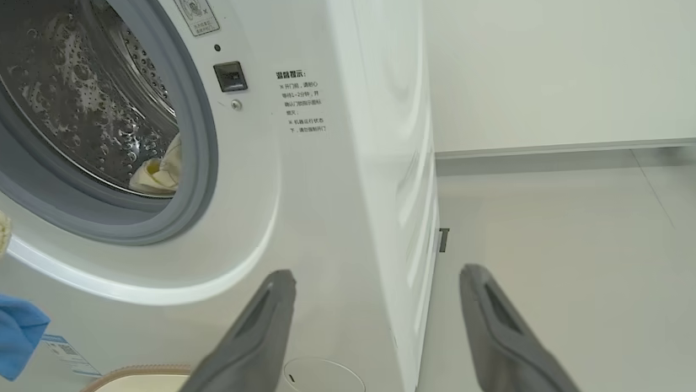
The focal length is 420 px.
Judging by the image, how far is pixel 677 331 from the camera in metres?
0.56

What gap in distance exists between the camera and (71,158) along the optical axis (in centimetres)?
54.0

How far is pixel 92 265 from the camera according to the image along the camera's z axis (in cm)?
53.0

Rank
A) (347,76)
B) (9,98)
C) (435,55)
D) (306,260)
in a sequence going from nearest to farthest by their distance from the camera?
(347,76), (306,260), (9,98), (435,55)

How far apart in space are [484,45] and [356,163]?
2.117 ft

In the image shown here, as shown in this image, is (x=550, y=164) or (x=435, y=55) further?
(x=550, y=164)

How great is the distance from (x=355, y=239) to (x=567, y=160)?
0.85 meters

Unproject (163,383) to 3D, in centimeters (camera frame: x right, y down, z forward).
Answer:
(-23.9, 24.4, 53.8)

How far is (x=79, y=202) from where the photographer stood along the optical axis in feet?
1.65

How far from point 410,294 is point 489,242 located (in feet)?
1.19

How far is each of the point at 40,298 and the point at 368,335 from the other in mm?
460

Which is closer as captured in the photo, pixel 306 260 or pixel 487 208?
pixel 306 260

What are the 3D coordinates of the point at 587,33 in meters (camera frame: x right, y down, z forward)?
(0.465, -0.316, 0.798)

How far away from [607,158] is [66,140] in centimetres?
108.2

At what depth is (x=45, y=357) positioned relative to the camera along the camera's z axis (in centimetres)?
79.5

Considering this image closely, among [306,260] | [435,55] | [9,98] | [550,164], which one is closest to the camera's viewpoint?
[306,260]

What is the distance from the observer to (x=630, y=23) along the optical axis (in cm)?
77.6

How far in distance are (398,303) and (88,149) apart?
44.9 centimetres

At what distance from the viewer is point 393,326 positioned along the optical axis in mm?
428

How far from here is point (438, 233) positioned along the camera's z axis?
0.84 m

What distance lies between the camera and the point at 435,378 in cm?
58.5

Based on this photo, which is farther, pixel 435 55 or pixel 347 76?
pixel 435 55

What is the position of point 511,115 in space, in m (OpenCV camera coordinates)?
(0.359, -0.177, 0.910)
